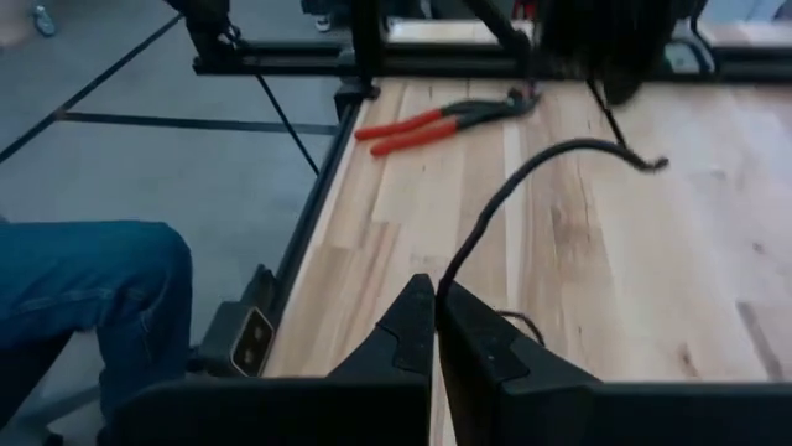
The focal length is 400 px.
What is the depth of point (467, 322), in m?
0.077
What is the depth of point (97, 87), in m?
2.178
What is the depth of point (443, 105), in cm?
50.2
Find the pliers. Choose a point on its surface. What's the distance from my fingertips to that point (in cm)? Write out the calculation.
Where the fingertips would meet: pixel (436, 293), depth ≈ 10.9 cm
Pliers: pixel (472, 112), depth ≈ 48.8 cm
Ahead = object depth − fingertip depth = 48.8 − 10.9 = 37.9 cm
Right of the fingertips ≈ 8.0 cm
Down from the fingertips ≈ -15.6 cm
Distance = √(ahead² + right² + down²) = √(37.9² + 8.0² + (-15.6)²) = 41.8 cm
